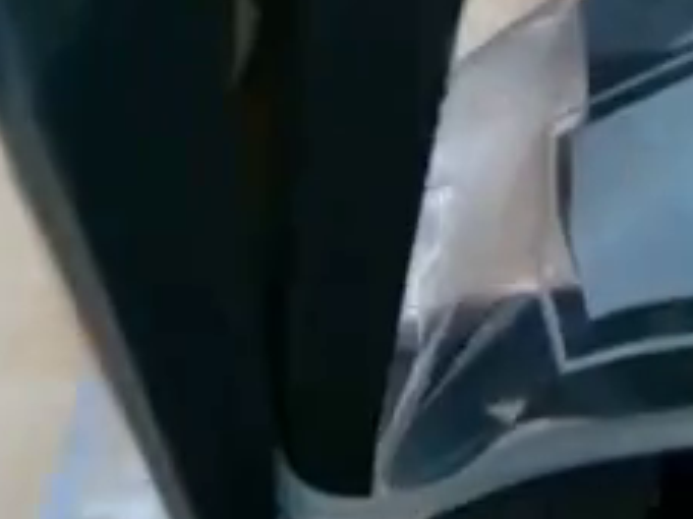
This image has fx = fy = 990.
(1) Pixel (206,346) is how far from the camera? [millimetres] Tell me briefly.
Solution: Along the camera's viewing axis, pixel (206,346) is 70 millimetres out.
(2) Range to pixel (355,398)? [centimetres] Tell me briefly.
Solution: In camera coordinates, pixel (355,398) has a depth of 7.3 centimetres.
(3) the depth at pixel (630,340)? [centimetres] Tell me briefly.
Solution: Looking through the camera, pixel (630,340) is about 8.1 centimetres away.
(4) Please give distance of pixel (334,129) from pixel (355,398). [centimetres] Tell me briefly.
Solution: A straight line from pixel (334,129) to pixel (355,398) would be 1.9 centimetres long.
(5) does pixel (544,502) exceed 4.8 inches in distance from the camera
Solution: No.
